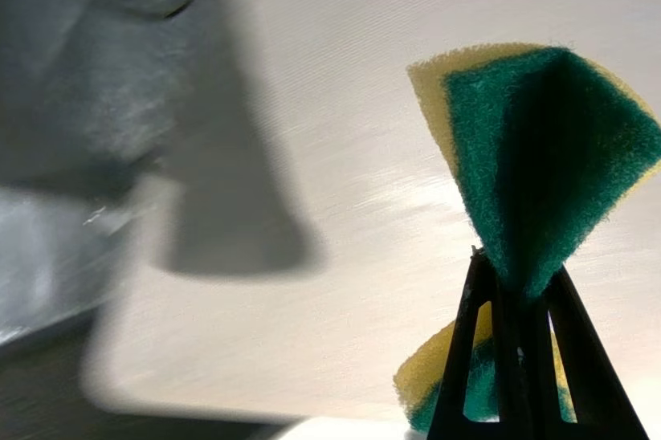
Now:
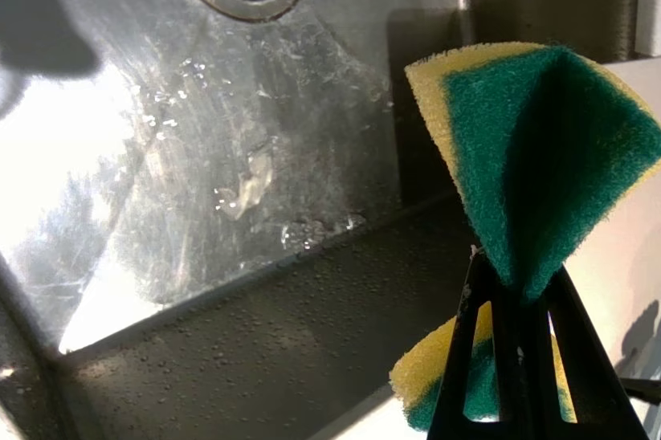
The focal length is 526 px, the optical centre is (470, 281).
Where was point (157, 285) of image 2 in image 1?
[9, 306]
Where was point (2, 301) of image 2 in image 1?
out of view
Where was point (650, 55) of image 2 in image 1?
hidden
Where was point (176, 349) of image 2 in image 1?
[39, 379]
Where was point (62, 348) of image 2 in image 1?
out of view
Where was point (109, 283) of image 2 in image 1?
out of view
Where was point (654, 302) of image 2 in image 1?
hidden
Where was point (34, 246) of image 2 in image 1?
out of view
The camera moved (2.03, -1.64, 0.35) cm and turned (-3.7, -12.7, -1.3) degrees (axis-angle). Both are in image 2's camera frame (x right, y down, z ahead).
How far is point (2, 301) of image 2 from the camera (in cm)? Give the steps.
In image 1: out of view, so can't triangulate
Depth ≈ 33.7 cm
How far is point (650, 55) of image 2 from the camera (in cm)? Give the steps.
In image 1: hidden, so can't triangulate
Depth ≈ 44.0 cm
